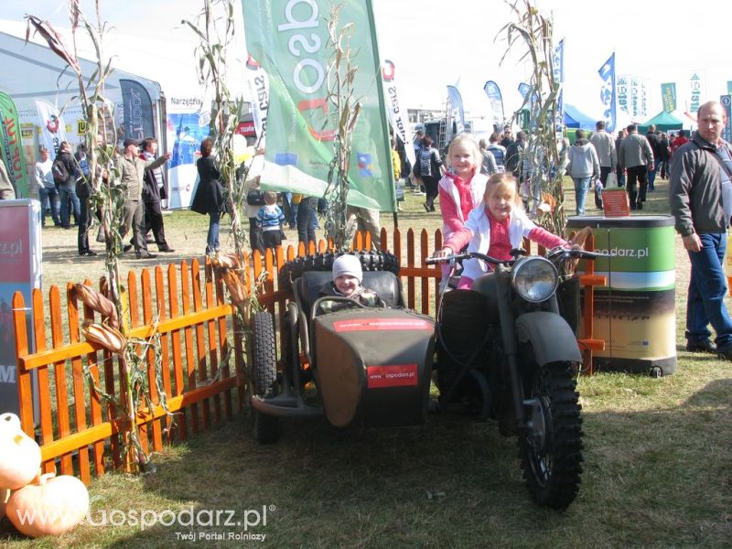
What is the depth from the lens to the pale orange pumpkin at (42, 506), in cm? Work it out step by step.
Opposite edges: (5, 507), (89, 507)
True size across the line of sight ~ 38.7 cm
Size in pixels = 89 - 5 = 84 px
Focal length ~ 770 px
Distance = focal length * true size / size in pixels = 770 * 38.7 / 84 = 354.8 cm
